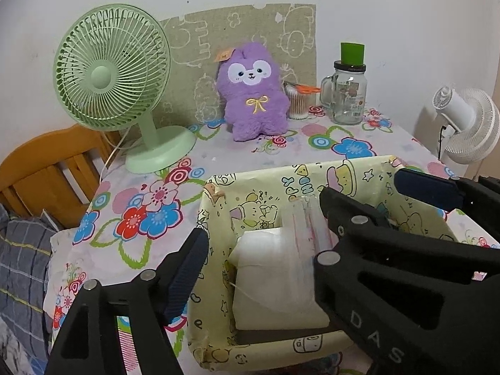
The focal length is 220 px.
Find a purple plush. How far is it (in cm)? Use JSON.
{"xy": [253, 92], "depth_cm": 40.5}
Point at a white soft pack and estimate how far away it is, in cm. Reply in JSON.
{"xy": [272, 281], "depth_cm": 14.9}
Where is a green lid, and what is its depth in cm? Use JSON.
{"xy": [352, 54], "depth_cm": 38.0}
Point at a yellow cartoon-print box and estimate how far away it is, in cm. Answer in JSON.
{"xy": [308, 174], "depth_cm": 20.3}
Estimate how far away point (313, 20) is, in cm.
43.6
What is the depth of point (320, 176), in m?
0.205
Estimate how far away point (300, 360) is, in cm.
8.1
